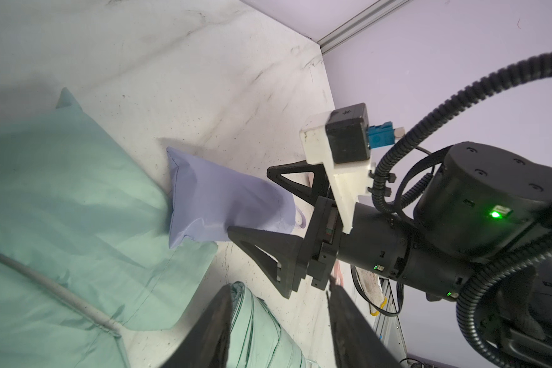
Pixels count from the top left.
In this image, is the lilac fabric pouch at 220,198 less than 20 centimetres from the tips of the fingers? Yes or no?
yes
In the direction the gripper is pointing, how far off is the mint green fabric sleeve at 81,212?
approximately 6.4 centimetres
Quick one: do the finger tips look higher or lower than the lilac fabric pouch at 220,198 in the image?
lower
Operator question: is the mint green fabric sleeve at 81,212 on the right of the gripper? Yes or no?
no
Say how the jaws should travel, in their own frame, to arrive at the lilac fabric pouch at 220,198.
6.5 centimetres left / 2.5 centimetres down / 11.8 centimetres forward
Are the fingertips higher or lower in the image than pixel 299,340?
higher
